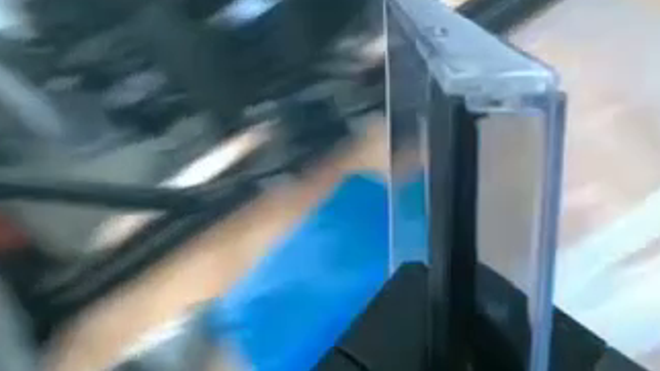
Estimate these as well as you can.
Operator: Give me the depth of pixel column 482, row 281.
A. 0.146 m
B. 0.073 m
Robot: B. 0.073 m
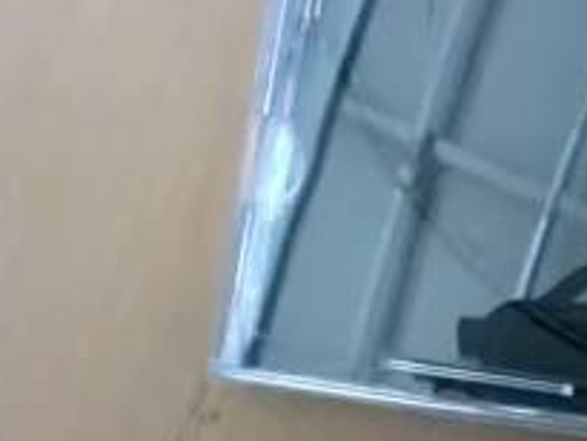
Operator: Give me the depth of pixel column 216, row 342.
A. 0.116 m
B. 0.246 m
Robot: A. 0.116 m
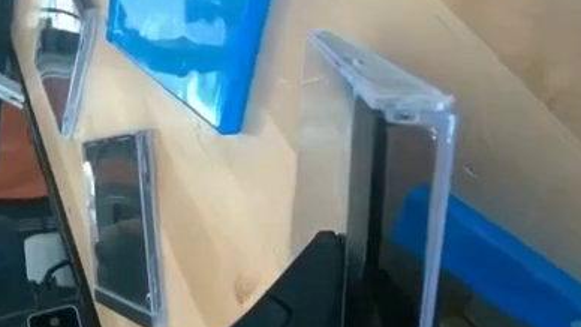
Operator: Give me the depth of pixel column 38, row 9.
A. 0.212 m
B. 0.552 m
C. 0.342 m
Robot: B. 0.552 m
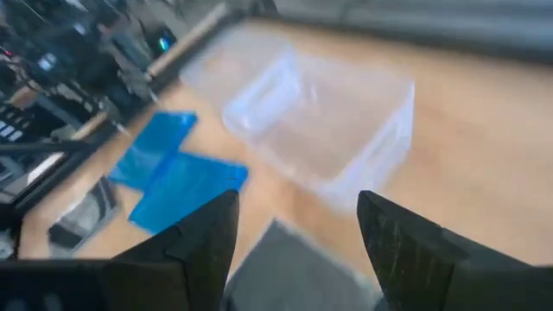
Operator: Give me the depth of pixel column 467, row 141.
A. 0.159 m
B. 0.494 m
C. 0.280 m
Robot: C. 0.280 m
